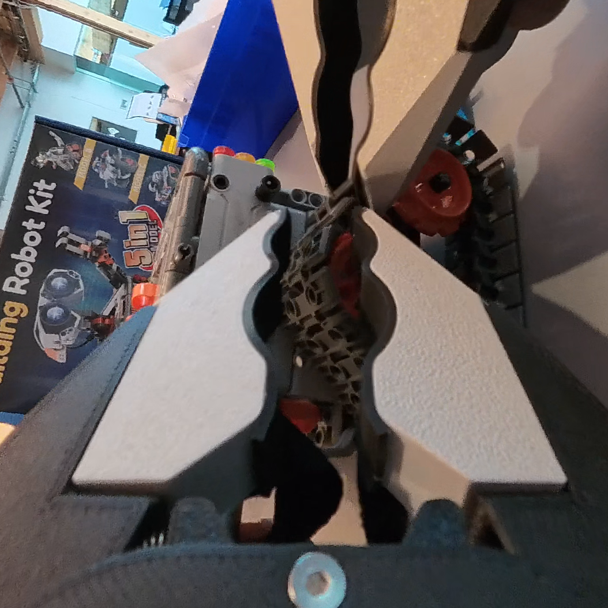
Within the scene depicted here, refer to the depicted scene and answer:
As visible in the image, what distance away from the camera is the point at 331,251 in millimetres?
137

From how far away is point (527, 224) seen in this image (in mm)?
165

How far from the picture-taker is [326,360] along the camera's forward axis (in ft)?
0.478

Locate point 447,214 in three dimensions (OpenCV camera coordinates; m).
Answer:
(0.049, -0.031, 0.154)

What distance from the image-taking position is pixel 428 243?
18.3 centimetres

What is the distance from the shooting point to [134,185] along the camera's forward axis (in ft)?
1.426

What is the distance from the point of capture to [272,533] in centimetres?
11.6

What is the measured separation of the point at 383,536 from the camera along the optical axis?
0.659 feet

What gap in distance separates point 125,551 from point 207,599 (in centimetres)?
1.4

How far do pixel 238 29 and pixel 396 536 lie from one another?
0.381 metres

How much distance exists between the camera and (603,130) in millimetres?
142

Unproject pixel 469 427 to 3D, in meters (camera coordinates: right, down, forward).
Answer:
(0.025, 0.018, 0.071)

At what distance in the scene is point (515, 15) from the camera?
0.104 m

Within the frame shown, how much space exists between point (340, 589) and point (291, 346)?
0.096m

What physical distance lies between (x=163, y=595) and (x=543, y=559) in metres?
0.043

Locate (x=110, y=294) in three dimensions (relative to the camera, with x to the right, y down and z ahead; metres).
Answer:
(-0.177, -0.012, 0.435)
